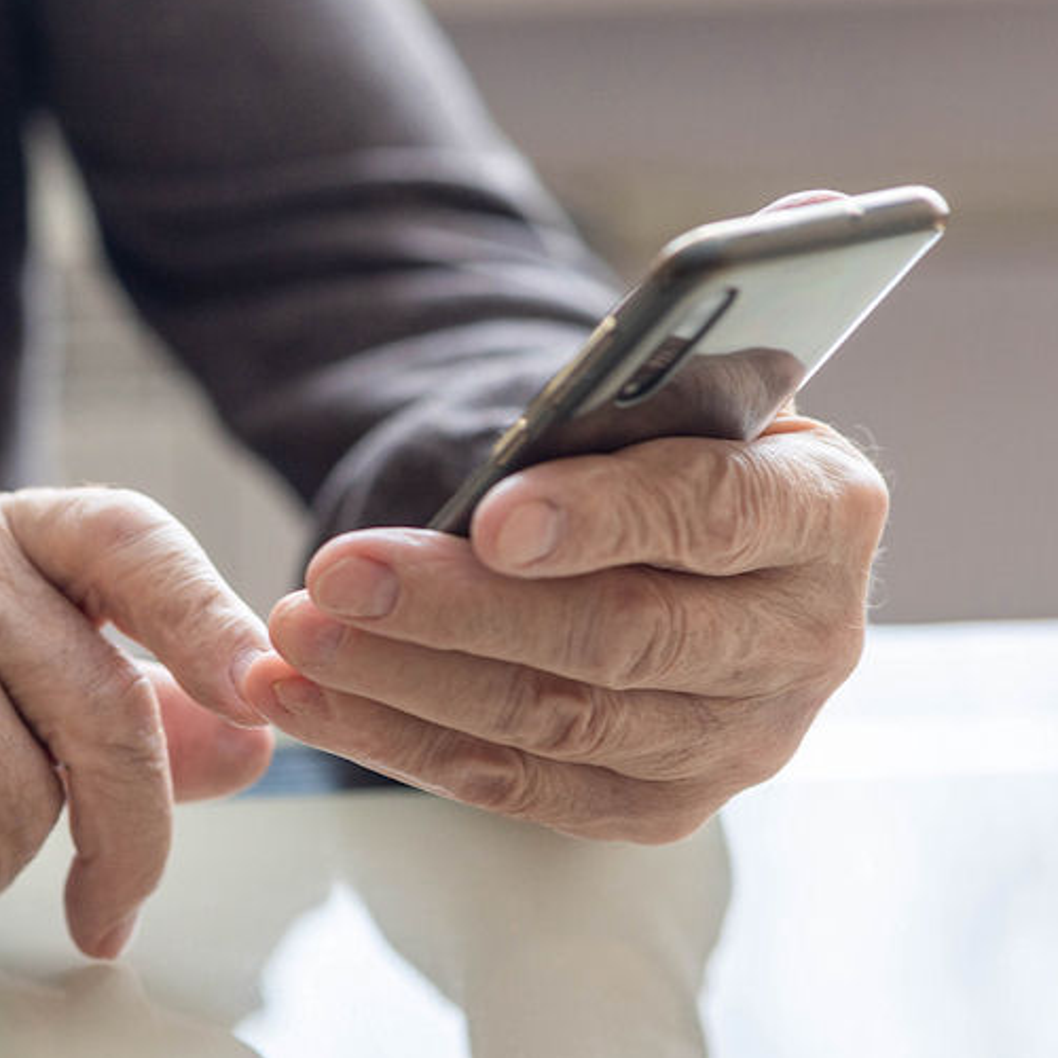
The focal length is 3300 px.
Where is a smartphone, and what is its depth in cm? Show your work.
Pixel: (716, 331)
Edge pixels: (432, 521), (944, 199)
Size in pixels = √((944 - 432)² + (521 - 199)²) = 605 px
Real size ≈ 10.8 cm
Distance from the camera = focal length · real size / size in pixels = 3300 · 10.8 / 605 = 58.9 cm
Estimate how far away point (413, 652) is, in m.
0.63
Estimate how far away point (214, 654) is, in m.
0.66
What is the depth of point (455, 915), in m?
0.69
